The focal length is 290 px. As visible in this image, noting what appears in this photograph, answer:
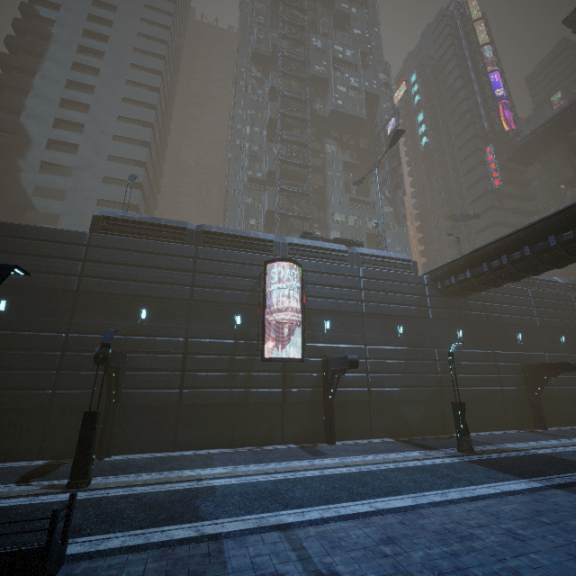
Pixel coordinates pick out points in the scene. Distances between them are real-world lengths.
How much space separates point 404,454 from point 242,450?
335 inches

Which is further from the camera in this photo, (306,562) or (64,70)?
(64,70)

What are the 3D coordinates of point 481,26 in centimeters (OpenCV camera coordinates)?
(4097, -5523, 6084)

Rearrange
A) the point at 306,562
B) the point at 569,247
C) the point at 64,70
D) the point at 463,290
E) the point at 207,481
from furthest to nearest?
the point at 64,70, the point at 463,290, the point at 569,247, the point at 207,481, the point at 306,562

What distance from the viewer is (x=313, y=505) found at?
8742 millimetres

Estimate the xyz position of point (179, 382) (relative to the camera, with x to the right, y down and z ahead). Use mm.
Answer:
(-6084, 5276, 16156)

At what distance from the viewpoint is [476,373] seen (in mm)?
22531

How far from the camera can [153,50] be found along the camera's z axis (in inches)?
1566

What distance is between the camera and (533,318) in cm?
2620

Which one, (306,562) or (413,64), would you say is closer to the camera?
(306,562)

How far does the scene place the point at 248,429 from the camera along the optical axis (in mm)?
16672

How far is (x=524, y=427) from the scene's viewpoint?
2256 centimetres

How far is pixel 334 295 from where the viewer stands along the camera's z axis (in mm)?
20703

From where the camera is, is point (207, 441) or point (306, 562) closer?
point (306, 562)

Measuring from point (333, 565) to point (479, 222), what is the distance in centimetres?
5712

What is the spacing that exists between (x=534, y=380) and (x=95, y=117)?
5205cm

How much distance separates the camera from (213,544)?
666 cm

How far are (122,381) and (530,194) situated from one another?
6819 centimetres

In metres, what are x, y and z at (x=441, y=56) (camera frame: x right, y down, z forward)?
(33.32, -50.32, 62.53)

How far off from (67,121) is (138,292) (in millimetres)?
30713

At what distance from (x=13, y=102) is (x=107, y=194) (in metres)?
14.6

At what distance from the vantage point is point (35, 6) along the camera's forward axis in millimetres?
36312

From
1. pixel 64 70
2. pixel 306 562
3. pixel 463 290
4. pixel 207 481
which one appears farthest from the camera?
pixel 64 70
